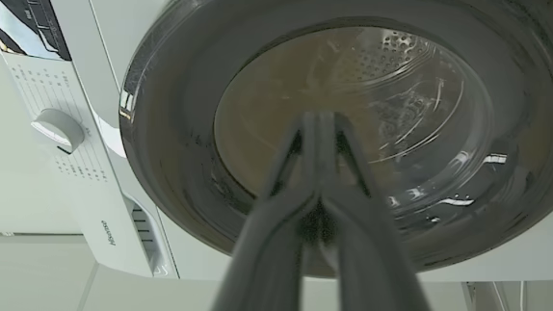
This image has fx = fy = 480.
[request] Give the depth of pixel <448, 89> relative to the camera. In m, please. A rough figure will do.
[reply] 0.52 metres.
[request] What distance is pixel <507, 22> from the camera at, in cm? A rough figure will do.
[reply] 37 centimetres.
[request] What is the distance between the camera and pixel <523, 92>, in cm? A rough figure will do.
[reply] 43 centimetres.
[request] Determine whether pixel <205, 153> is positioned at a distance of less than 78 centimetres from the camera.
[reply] Yep.
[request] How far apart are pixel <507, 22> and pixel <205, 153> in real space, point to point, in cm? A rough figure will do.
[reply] 33 centimetres.
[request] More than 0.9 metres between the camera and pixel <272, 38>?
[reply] Nope.
